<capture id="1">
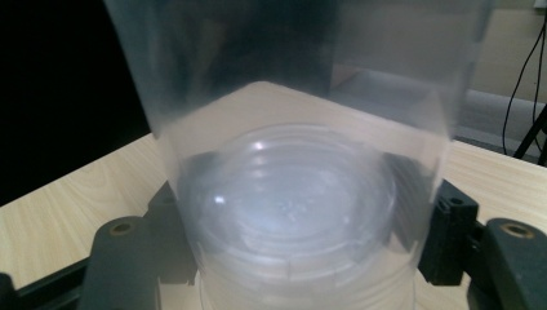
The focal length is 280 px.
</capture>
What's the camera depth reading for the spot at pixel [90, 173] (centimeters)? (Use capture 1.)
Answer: About 39.3 centimetres
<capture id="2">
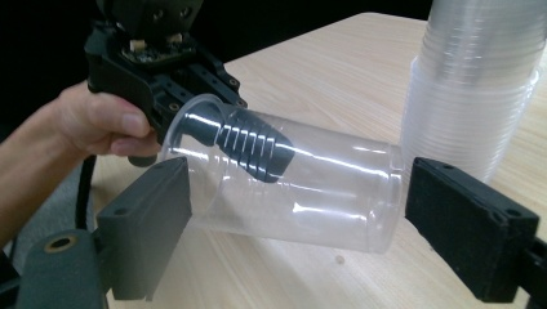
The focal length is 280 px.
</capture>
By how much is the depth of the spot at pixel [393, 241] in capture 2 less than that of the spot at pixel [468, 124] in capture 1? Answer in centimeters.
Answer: 117.7 centimetres
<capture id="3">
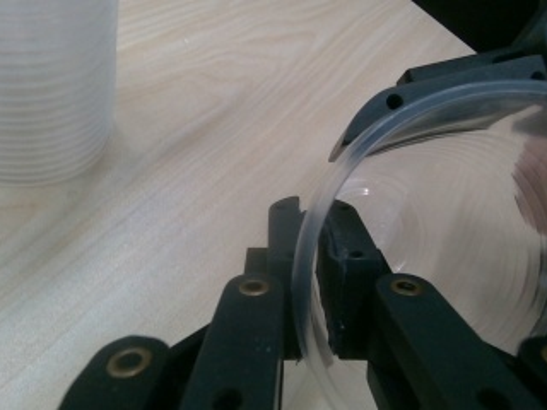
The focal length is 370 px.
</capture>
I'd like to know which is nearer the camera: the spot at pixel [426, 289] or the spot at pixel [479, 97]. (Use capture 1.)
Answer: The spot at pixel [426, 289]
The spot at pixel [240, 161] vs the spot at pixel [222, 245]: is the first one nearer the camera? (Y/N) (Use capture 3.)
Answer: N
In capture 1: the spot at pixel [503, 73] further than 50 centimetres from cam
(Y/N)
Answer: Y
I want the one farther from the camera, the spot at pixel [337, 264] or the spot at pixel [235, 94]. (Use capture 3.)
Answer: The spot at pixel [235, 94]
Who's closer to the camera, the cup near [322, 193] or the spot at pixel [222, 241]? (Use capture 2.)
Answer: The cup near [322, 193]
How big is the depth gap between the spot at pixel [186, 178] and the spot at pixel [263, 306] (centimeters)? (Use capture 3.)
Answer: About 11.8 centimetres
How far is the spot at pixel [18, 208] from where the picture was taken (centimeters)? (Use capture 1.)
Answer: About 35.0 centimetres
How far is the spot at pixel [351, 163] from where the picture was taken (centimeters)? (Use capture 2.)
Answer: About 12.5 centimetres
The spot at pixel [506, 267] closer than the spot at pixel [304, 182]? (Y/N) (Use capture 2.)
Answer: Y
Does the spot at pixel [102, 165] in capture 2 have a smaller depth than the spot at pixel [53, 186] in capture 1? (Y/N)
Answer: Y
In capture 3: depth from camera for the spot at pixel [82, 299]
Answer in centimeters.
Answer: About 14.1 centimetres
